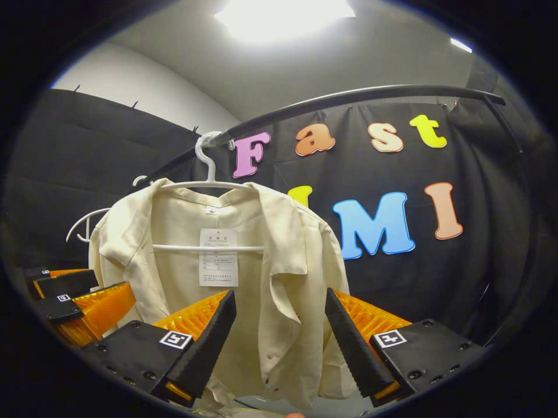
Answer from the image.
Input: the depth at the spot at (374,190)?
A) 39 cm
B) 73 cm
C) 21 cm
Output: B
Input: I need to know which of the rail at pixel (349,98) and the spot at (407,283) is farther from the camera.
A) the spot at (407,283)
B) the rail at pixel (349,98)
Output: A
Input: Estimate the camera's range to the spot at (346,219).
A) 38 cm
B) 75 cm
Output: B
